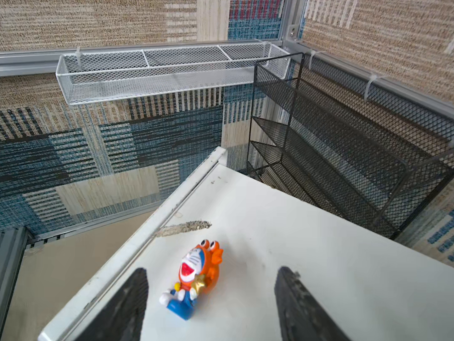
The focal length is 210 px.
Is the fingertip distance to the orange-hooded white-blue figurine shorter than 8 cm?
Answer: yes
